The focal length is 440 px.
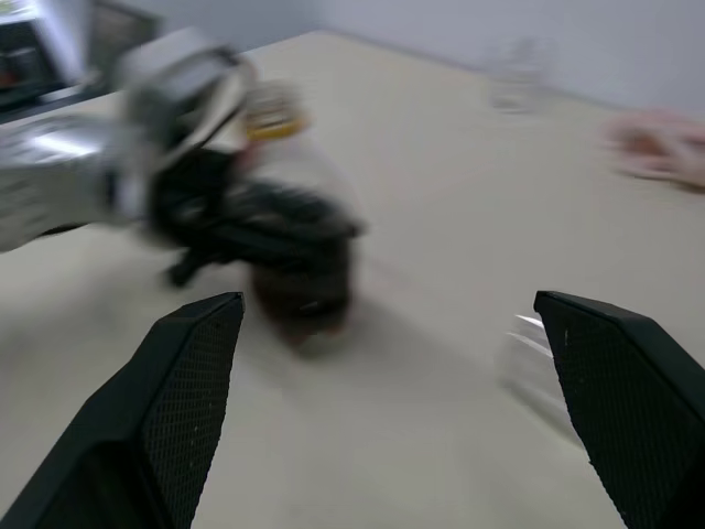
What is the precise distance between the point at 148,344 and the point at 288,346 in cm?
23.4

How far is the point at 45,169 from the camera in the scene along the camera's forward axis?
246 millimetres

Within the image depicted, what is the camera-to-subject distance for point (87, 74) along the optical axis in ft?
3.19

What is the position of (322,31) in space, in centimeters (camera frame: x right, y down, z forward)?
(-5.3, -48.1, 89.4)

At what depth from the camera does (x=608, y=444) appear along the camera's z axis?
75mm

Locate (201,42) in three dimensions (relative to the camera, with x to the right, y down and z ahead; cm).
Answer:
(-7.6, -11.5, 22.4)

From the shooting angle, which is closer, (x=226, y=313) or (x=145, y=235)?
(x=226, y=313)

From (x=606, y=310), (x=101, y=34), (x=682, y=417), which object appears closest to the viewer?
(x=682, y=417)

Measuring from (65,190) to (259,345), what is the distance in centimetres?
15.3

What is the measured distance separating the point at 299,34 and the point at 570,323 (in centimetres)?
99.1

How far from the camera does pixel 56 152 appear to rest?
0.816ft

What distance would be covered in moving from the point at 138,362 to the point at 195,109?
7.63 inches

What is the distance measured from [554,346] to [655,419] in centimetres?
3.1

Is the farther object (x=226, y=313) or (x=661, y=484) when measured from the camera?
(x=226, y=313)

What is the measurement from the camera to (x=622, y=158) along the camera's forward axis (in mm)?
467

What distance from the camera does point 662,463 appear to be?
63 mm

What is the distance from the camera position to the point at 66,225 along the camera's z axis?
10.74 inches

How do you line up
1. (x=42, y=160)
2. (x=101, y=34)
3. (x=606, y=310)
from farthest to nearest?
1. (x=101, y=34)
2. (x=42, y=160)
3. (x=606, y=310)

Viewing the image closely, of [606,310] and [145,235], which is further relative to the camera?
[145,235]

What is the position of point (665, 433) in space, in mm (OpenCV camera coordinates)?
(46, 25, 62)

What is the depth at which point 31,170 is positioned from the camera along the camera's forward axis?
0.24 m

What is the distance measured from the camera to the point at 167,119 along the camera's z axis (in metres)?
0.23
